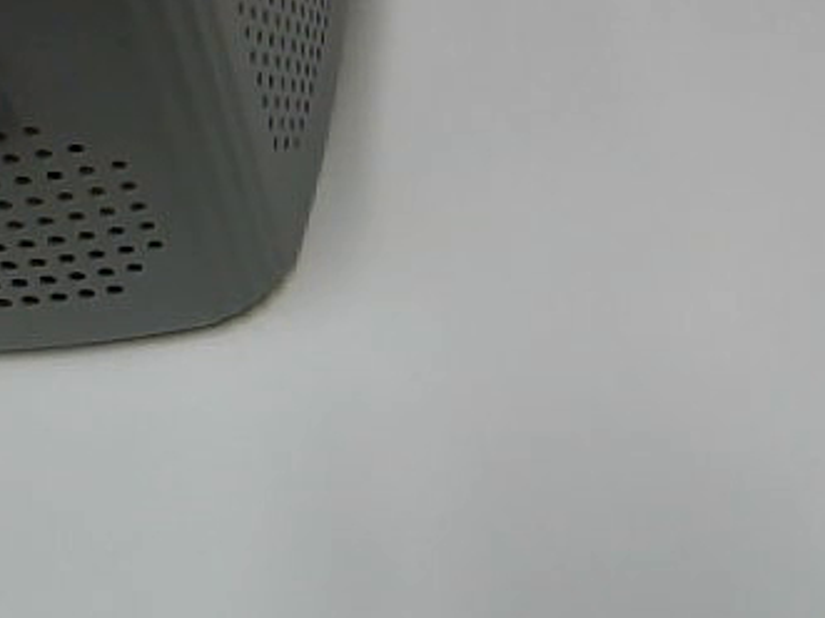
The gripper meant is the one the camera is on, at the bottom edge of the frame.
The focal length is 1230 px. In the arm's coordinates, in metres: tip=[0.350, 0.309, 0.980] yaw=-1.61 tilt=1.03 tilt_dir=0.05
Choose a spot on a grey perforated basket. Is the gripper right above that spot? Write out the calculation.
Grey perforated basket: at (48, 158)
Going straight down, the gripper lands: below the image
Gap right in the image ≈ -0.117 m
Gap up in the image ≈ 0.213 m
Image right, in the arm's axes = (cos(yaw), sin(yaw)) = (cos(-1.61), sin(-1.61)) = (-0.039, -0.999)
Image up, in the arm's axes = (-sin(yaw), cos(yaw)) = (0.999, -0.039)
Move = gap right * image right + gap up * image up = -0.117 * (-0.039, -0.999) + 0.213 * (0.999, -0.039) = (0.217, 0.109) m
Target = tip + move = (0.350, 0.309) + (0.217, 0.109) = (0.567, 0.418) m
Distance to move = sqrt(0.217^2 + 0.109^2) = 0.243 m
Lined up (within 0.02 m)? 0.243 >= 0.02, so no
